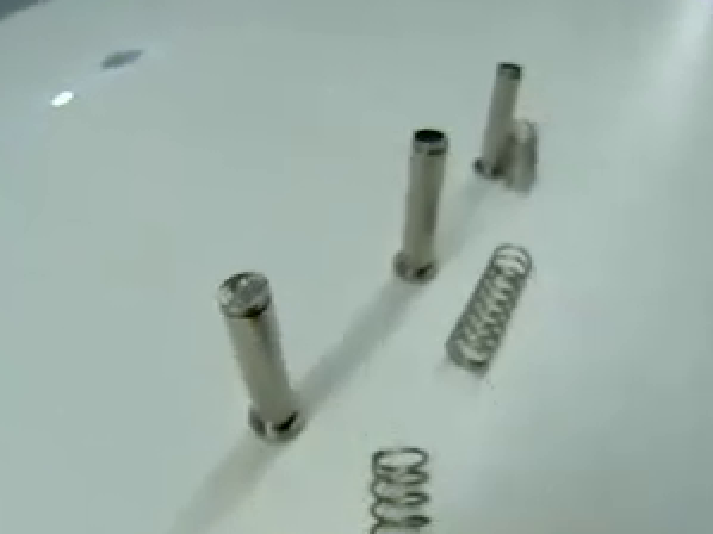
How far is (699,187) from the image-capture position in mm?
254

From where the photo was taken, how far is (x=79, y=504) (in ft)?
0.41

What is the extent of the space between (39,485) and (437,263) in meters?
0.17

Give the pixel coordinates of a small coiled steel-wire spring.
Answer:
(399, 506)

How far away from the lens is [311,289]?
0.19 metres

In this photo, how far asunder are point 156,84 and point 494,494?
1.111ft

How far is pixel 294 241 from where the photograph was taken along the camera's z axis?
20.6 centimetres

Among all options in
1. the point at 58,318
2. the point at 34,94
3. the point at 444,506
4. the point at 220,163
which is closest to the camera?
the point at 444,506

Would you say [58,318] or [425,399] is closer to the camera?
[425,399]

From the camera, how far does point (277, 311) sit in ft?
0.59

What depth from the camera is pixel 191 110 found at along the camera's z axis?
0.30m

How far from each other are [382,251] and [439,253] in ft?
0.07

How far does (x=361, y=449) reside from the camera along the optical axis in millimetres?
141

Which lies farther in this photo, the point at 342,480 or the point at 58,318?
the point at 58,318

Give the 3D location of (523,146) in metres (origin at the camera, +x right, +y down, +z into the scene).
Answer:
(0.084, -0.063, 0.245)

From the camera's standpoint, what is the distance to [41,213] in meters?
0.23

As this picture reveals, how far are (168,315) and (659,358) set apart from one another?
184mm

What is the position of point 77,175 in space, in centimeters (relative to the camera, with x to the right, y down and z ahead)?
(-15.5, -5.5, 25.0)

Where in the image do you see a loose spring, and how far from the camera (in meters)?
(490,301), 0.179 meters
